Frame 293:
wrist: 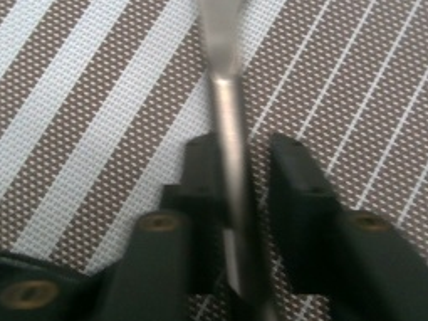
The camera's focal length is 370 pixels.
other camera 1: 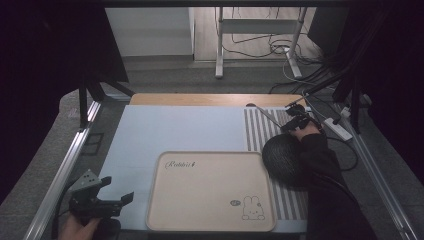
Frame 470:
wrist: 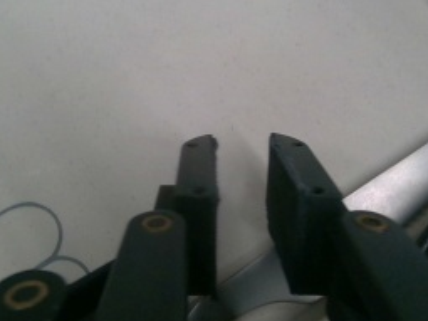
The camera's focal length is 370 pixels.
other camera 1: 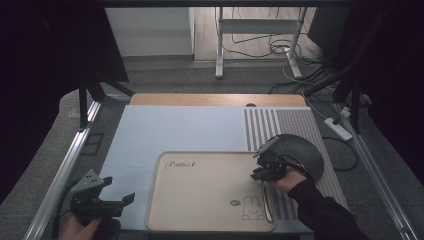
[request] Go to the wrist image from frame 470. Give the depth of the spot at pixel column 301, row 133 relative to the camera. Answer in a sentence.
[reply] Measured from the camera, the spot at pixel column 301, row 133 is 129 mm away.
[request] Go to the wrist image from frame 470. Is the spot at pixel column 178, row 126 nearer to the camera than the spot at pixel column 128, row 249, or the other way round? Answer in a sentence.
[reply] The nearer to the camera, of the spot at pixel column 128, row 249 and the spot at pixel column 178, row 126, is the spot at pixel column 128, row 249.
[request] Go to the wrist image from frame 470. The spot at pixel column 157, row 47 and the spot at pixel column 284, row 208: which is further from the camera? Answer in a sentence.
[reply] Given the spot at pixel column 157, row 47 and the spot at pixel column 284, row 208, the farther one from the lens is the spot at pixel column 157, row 47.
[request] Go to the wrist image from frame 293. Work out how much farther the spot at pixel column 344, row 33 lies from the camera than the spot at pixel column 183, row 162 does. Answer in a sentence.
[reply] The spot at pixel column 344, row 33 is farther from the camera than the spot at pixel column 183, row 162 by 32 mm.
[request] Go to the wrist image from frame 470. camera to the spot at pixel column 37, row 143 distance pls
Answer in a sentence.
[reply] The depth of the spot at pixel column 37, row 143 is 138 mm.
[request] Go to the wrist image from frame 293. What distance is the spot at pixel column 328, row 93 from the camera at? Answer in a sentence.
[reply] As far as I can tell, the spot at pixel column 328, row 93 is 114 mm from the camera.
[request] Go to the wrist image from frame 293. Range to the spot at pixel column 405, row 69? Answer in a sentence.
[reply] The depth of the spot at pixel column 405, row 69 is 115 mm.
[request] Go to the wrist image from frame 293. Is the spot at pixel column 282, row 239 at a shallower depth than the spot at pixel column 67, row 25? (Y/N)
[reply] Y.
